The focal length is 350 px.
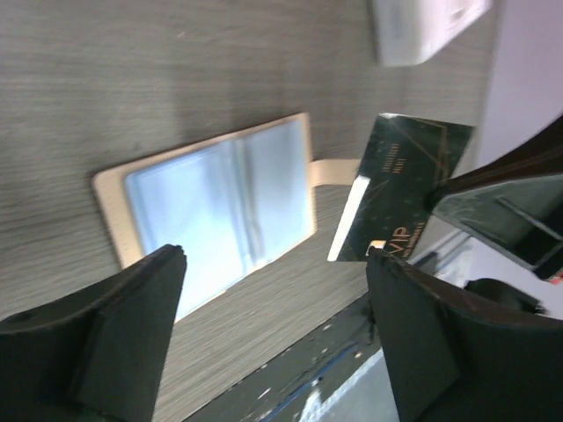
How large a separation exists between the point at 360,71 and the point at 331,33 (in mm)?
51

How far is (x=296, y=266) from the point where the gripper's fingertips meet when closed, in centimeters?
15.4

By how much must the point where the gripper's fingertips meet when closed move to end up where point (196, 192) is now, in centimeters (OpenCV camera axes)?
(-4.8, -3.1, 5.6)

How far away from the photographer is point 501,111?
0.61 metres

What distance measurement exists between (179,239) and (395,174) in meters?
0.13

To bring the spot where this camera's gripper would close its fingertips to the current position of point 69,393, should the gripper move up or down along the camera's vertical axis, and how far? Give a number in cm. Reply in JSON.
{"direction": "down", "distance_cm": 1.8}

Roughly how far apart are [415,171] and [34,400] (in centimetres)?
16.4

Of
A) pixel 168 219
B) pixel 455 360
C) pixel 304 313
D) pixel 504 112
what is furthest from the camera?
pixel 504 112

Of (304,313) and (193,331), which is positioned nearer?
(193,331)

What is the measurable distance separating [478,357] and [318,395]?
1.169 ft

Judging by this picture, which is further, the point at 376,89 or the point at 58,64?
the point at 376,89

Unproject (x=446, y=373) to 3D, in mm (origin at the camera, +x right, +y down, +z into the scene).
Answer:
(39, 38, 81)

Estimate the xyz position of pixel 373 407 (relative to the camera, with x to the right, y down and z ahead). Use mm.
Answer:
(137, 294, 517)

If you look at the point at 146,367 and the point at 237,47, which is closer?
the point at 146,367

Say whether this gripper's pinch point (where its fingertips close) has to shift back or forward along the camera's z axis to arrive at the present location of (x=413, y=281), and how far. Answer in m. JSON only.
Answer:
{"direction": "back", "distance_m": 0.048}

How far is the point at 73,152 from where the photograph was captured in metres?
0.16

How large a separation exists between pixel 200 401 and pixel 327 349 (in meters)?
0.16

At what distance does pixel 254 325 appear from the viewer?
276mm

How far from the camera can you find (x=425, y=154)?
166mm

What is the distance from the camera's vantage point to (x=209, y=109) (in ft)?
0.67

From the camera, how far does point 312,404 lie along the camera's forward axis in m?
0.37

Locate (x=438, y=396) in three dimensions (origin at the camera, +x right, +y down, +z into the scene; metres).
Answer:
(0.039, 0.046, 0.085)

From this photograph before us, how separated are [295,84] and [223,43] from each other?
0.216 feet

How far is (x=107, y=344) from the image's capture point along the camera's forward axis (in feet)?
0.27

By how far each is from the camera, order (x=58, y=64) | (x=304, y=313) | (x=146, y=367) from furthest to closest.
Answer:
(x=304, y=313)
(x=58, y=64)
(x=146, y=367)

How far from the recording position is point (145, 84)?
0.570ft

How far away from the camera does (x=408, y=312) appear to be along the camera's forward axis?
0.337 ft
